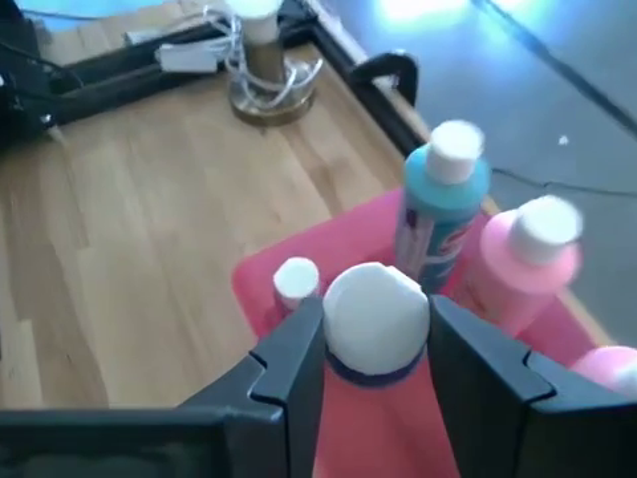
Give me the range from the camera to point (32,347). ~35.1 cm.
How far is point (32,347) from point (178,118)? ~26.3 cm.
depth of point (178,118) ~47.9 cm.
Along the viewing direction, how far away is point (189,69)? ~48.4 cm.
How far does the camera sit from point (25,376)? ~33.9 cm.
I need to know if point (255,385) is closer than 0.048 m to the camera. Nope.
